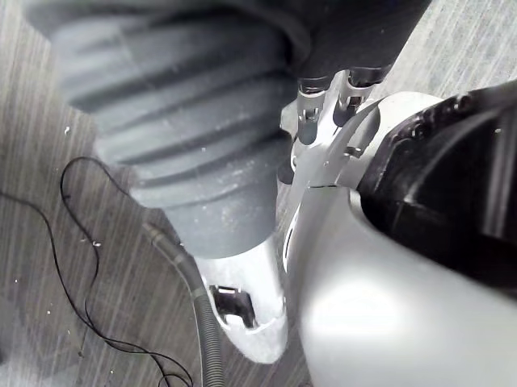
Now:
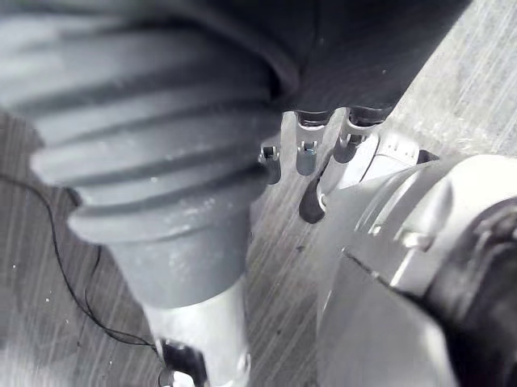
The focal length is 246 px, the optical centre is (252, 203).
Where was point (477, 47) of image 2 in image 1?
[447, 52]
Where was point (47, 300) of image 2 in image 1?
[48, 312]
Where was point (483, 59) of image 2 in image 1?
[454, 63]
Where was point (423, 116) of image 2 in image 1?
hidden
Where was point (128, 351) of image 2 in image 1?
[128, 360]
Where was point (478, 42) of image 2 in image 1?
[448, 47]
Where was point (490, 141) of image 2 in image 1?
hidden
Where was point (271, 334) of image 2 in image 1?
hidden
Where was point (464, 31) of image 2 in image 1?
[433, 38]
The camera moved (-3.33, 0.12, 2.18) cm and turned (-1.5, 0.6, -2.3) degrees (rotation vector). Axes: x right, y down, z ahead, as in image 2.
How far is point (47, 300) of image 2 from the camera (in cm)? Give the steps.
Same point in image 1: (48, 312)
Lens distortion: small
Without the rotation = (48, 312) rotated by (1.5, -0.6, 2.3) degrees = (42, 297)
Shift in x = 42 - 47 = -5 px, too small to triangulate
Depth ≈ 71.7 cm
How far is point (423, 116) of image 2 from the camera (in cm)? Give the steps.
Same point in image 1: hidden, so can't triangulate
Depth ≈ 49.4 cm
